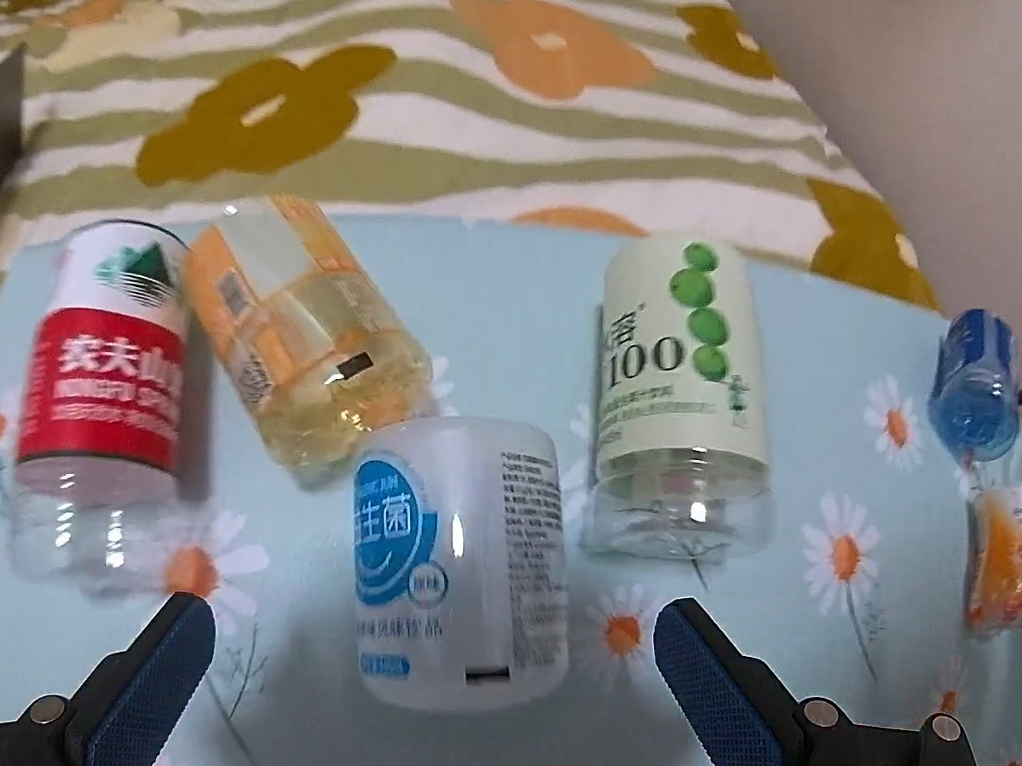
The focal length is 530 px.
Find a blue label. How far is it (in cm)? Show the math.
Pixel: (395, 532)
Opposite edges: (395, 466), (395, 599)
Apparent size = 599 − 466 = 133 px
Actual size ≈ 3.4 cm
Depth = focal length × actual size / apparent size = 530 × 3.4 / 133 = 13.5 cm
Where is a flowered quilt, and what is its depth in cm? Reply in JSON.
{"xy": [575, 79], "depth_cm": 54.1}
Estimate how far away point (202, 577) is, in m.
0.18
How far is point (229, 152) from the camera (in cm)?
46.0
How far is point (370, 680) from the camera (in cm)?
13.1
